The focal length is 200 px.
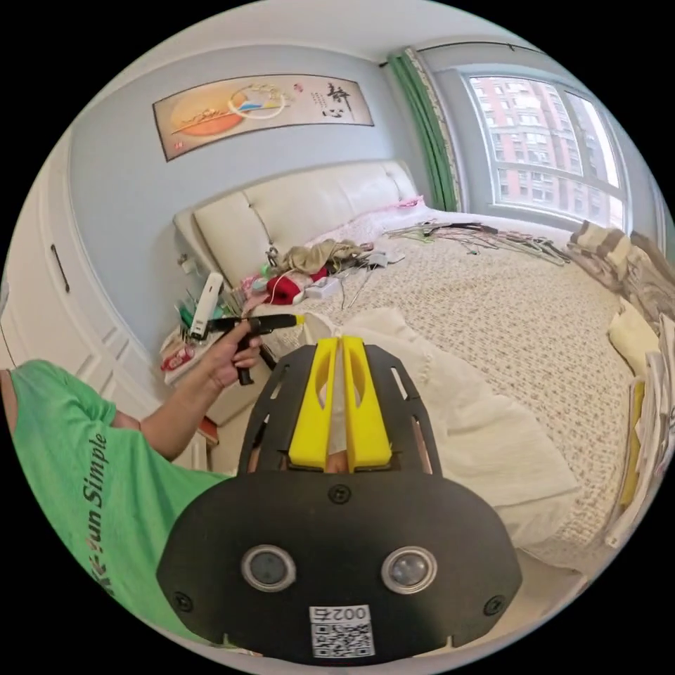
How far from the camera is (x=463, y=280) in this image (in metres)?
0.69

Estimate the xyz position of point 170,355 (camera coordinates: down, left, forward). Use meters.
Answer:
(0.082, 1.084, 0.984)

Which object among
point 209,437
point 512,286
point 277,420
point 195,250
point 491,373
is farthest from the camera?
point 209,437

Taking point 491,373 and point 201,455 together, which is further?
point 201,455

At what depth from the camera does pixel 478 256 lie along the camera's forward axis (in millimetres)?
818

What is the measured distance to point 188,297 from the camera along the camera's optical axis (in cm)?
120.6

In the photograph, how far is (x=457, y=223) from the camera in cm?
125.3

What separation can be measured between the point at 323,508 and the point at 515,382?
1.595ft

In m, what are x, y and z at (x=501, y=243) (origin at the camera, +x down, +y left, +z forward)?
(-0.602, -0.985, 0.872)

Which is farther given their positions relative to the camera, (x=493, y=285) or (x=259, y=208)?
(x=259, y=208)

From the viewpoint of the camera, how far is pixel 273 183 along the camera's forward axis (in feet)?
3.73

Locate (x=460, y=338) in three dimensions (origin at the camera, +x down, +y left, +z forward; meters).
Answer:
(-0.011, -0.323, 0.475)

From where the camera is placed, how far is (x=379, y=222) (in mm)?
1535

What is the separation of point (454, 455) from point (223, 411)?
1546mm

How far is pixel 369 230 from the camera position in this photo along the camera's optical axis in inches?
57.64

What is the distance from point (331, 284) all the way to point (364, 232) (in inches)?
33.61

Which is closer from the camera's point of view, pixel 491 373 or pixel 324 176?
pixel 491 373

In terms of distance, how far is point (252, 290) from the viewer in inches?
43.89

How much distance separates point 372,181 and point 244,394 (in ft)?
7.29

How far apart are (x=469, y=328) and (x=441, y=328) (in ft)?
0.27

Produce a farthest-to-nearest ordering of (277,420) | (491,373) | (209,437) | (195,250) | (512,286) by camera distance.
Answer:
(209,437)
(195,250)
(512,286)
(491,373)
(277,420)

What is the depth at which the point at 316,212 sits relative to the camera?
131.4 centimetres

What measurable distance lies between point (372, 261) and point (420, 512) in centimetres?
108.9
